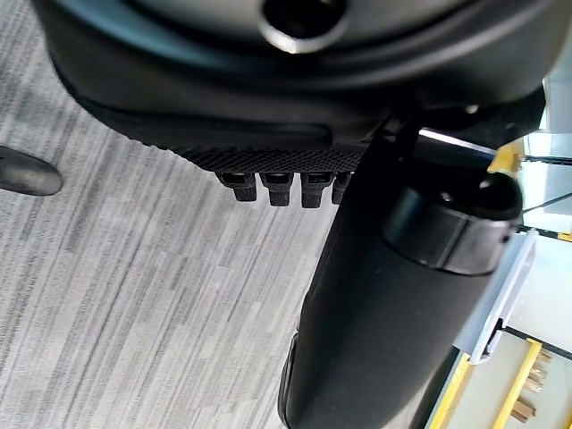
For this image, is the camera closer to pixel <379, 349> or not, when compared with pixel <86, 203>?
Answer:
Yes
Say whether pixel <272, 104> is located less than 3 in from the camera that shot this.
Answer:
Yes
Which of the two, pixel <162, 94> or pixel <281, 259>, is further from the camera?
Answer:
pixel <281, 259>
At what distance from the camera does pixel <334, 341> appear in inches? Roughly is fine. Number only.
Answer:
3
